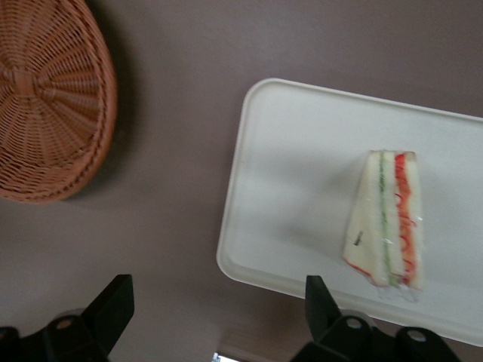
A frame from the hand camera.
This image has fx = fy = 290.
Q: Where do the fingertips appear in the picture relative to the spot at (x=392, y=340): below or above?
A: above
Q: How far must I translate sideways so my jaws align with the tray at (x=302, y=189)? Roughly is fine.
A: 9 centimetres to the right
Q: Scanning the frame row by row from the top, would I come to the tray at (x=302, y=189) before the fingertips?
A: yes
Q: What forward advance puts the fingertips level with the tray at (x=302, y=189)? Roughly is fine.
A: around 20 centimetres
